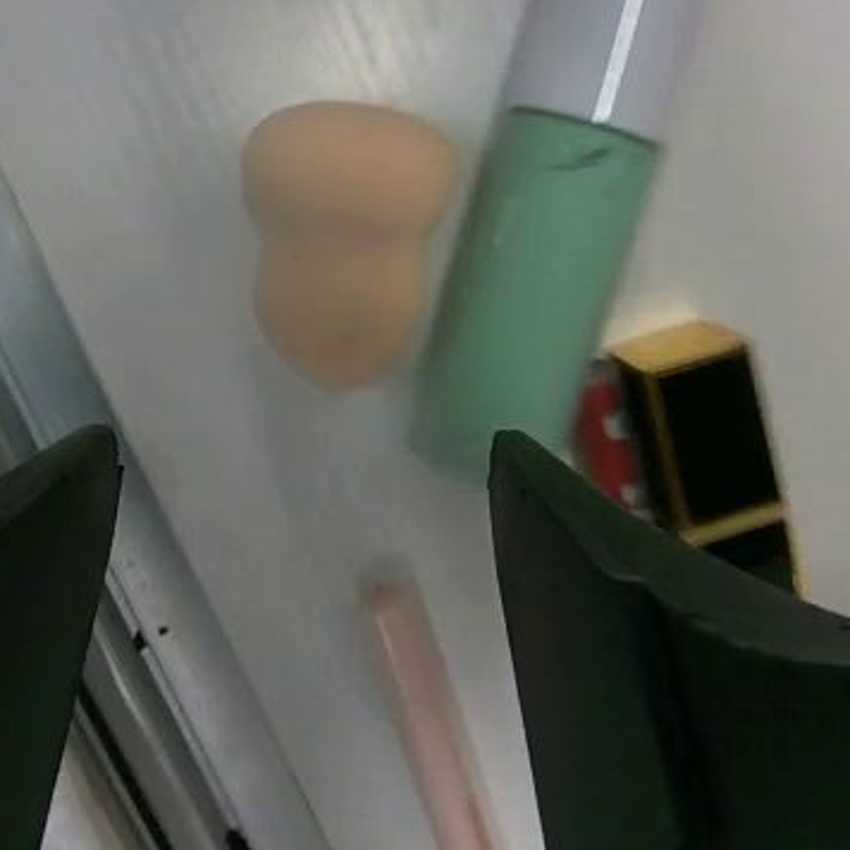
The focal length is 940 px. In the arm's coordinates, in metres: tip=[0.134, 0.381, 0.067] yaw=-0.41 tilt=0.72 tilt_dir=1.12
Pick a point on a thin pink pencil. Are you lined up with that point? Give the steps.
Thin pink pencil: at (435, 743)
Spot straight below the gripper: (303, 378)
Offset right in the image ≈ 0.031 m
Offset up in the image ≈ -0.088 m
Image right, in the arm's axes = (cos(yaw), sin(yaw)) = (cos(-0.41), sin(-0.41)) = (0.917, -0.399)
Image up, in the arm's axes = (-sin(yaw), cos(yaw)) = (0.399, 0.917)
Move = offset right × image right + offset up × image up = 0.031 × (0.917, -0.399) + (-0.088) × (0.399, 0.917) = (-0.007, -0.093) m
Target = tip + move = (0.134, 0.381) + (-0.007, -0.093) = (0.127, 0.288) m
Length of the move = √((-0.007)² + (-0.093)²) = 0.093 m
Lined up (within 0.02 m)? 0.093 ≥ 0.02, so no
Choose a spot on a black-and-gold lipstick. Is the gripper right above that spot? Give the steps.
Black-and-gold lipstick: at (710, 435)
Spot straight below the gripper: (303, 378)
Offset right in the image ≈ 0.081 m
Offset up in the image ≈ -0.008 m
Image right, in the arm's axes = (cos(yaw), sin(yaw)) = (cos(-0.41), sin(-0.41)) = (0.917, -0.399)
Image up, in the arm's axes = (-sin(yaw), cos(yaw)) = (0.399, 0.917)
Move = offset right × image right + offset up × image up = 0.081 × (0.917, -0.399) + (-0.008) × (0.399, 0.917) = (0.071, -0.040) m
Target = tip + move = (0.134, 0.381) + (0.071, -0.040) = (0.205, 0.341) m
Length of the move = √(0.071² + (-0.040)²) = 0.081 m
Lined up (within 0.02 m)? 0.081 ≥ 0.02, so no
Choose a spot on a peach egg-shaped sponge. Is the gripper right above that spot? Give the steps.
Peach egg-shaped sponge: at (345, 254)
Spot straight below the gripper: (303, 378)
Offset right in the image ≈ 0.008 m
Offset up in the image ≈ 0.027 m
Image right, in the arm's axes = (cos(yaw), sin(yaw)) = (cos(-0.41), sin(-0.41)) = (0.917, -0.399)
Image up, in the arm's axes = (-sin(yaw), cos(yaw)) = (0.399, 0.917)
Move = offset right × image right + offset up × image up = 0.008 × (0.917, -0.399) + 0.027 × (0.399, 0.917) = (0.018, 0.022) m
Target = tip + move = (0.134, 0.381) + (0.018, 0.022) = (0.152, 0.403) m
Length of the move = √(0.018² + 0.022²) = 0.028 m
Lined up (within 0.02 m)? 0.028 ≥ 0.02, so no
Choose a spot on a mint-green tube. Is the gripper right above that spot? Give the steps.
Mint-green tube: at (567, 220)
Spot straight below the gripper: (303, 378)
Offset right in the image ≈ 0.049 m
Offset up in the image ≈ 0.035 m
Image right, in the arm's axes = (cos(yaw), sin(yaw)) = (cos(-0.41), sin(-0.41)) = (0.917, -0.399)
Image up, in the arm's axes = (-sin(yaw), cos(yaw)) = (0.399, 0.917)
Move = offset right × image right + offset up × image up = 0.049 × (0.917, -0.399) + 0.035 × (0.399, 0.917) = (0.059, 0.013) m
Target = tip + move = (0.134, 0.381) + (0.059, 0.013) = (0.193, 0.394) m
Length of the move = √(0.059² + 0.013²) = 0.060 m
Lined up (within 0.02 m)? 0.060 ≥ 0.02, so no
